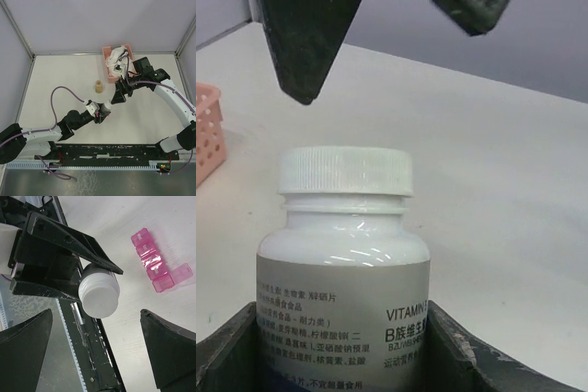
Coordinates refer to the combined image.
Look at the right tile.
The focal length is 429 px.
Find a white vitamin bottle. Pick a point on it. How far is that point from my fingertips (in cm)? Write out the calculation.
Where the fingertips would meet: pixel (341, 311), depth ≈ 14.9 cm
White vitamin bottle: pixel (341, 278), depth ≈ 10.0 cm
Ahead = object depth − fingertip depth = 10.0 − 14.9 = -4.9 cm
Right of the fingertips ≈ 0.1 cm
Down from the fingertips ≈ -1.4 cm
Total distance = √(ahead² + right² + down²) = √((-4.9)² + 0.1² + (-1.4)²) = 5.1 cm
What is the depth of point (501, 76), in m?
0.649
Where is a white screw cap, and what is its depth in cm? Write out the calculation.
Location: (343, 170)
Edges: (281, 170), (412, 172)
Size in the image = √((412 − 281)² + (172 − 170)²) = 131 px
Actual size ≈ 3.4 cm
Depth = focal length × actual size / size in the image = 429 × 3.4 / 131 = 11.1 cm
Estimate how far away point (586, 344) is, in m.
0.326
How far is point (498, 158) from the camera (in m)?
0.480
